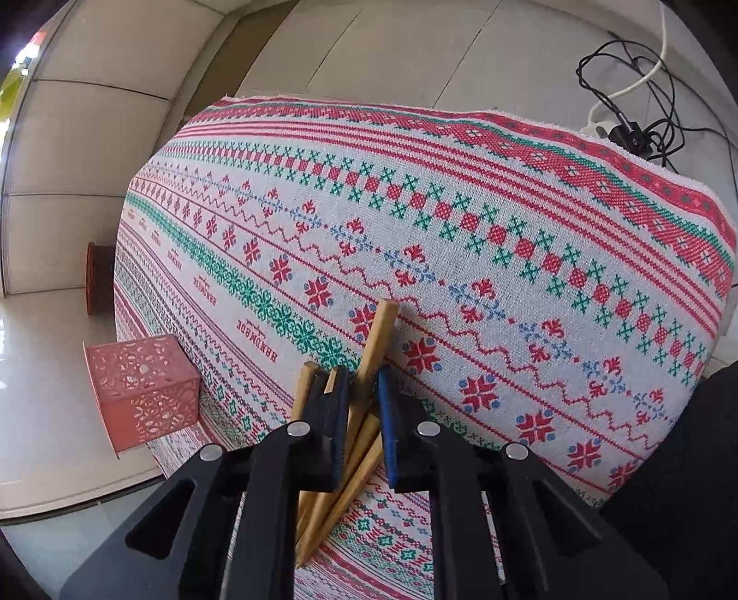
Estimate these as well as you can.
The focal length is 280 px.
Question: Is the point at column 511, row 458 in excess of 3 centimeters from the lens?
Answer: yes

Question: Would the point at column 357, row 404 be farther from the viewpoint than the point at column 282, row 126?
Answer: no

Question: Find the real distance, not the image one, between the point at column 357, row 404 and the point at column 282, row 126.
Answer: 15.9 centimeters

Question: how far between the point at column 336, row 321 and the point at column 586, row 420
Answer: 11.9 centimeters

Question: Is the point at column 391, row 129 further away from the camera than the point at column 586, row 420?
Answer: yes

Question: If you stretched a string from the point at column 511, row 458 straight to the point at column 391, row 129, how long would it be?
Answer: 13.4 centimeters

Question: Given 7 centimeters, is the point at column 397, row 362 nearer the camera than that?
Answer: no

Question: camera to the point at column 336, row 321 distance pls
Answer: 13.4 centimeters

